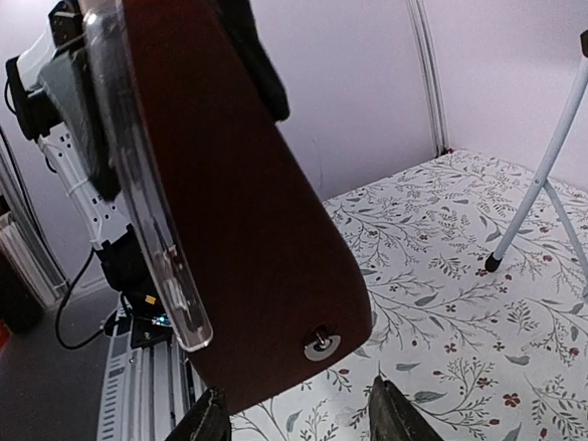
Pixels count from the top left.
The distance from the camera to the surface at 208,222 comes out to 4.6 inches.
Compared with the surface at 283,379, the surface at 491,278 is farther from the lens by 9.0 inches.
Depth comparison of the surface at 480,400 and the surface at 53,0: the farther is the surface at 53,0.
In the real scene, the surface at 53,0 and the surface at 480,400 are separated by 37.0 inches, point to point.
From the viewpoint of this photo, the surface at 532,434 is 8.2 inches away.
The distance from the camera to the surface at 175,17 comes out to 3.5 inches.
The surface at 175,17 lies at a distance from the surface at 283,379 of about 6.7 inches.
